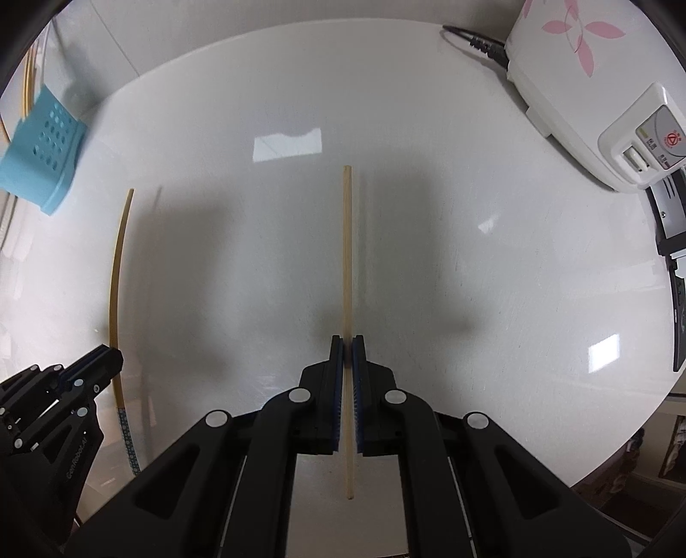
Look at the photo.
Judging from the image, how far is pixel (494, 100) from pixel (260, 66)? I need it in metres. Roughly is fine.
~0.24 metres
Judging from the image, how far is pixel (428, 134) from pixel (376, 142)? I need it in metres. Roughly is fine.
~0.04 metres
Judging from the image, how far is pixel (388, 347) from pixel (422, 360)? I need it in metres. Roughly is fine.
~0.02 metres
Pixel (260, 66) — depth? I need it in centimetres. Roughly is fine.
Estimated at 19 centimetres.
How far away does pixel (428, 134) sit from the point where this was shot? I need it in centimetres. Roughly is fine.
About 18 centimetres.
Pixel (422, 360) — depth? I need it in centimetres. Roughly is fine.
15 centimetres.
